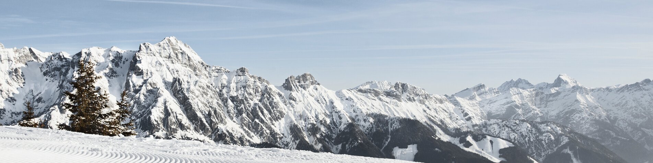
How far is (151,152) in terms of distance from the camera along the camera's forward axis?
3900cm

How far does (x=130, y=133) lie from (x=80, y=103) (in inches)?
406

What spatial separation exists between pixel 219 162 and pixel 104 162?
801cm

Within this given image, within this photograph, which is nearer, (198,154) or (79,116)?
(198,154)

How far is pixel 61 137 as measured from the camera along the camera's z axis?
4866 centimetres

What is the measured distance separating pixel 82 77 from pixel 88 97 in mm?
3611

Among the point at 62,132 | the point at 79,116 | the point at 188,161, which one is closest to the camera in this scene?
the point at 188,161

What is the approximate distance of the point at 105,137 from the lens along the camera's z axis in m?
51.0

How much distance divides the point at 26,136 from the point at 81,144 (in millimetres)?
9603

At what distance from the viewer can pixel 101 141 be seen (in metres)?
46.0

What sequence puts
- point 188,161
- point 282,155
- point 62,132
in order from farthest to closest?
1. point 62,132
2. point 282,155
3. point 188,161

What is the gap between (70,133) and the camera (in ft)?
177

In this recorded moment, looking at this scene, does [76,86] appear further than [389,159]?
Yes

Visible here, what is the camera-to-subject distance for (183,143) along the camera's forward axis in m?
47.1

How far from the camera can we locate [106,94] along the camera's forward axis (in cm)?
7994

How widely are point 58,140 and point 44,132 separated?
1022cm

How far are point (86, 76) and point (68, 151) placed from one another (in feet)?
160

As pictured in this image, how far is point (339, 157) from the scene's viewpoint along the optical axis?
48625mm

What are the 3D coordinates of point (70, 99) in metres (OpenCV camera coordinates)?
(-44.36, 3.10, 78.50)

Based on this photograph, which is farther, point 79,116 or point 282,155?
point 79,116

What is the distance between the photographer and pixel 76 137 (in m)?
49.8

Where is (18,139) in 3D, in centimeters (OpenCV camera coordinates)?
(-3000, 564, 4400)

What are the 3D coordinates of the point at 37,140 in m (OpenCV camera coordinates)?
(-28.41, 5.76, 44.44)
